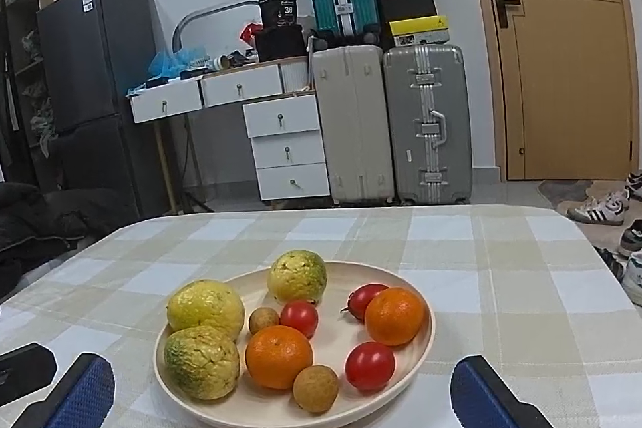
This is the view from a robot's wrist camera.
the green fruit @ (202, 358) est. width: 46 millimetres.
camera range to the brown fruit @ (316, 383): 224 millimetres.
